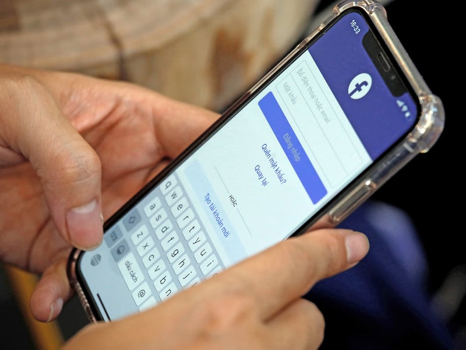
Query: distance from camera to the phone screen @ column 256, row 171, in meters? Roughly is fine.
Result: 0.27
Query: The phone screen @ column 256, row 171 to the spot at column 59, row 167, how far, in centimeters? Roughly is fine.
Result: 7
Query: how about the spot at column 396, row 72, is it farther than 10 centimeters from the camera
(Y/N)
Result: Y
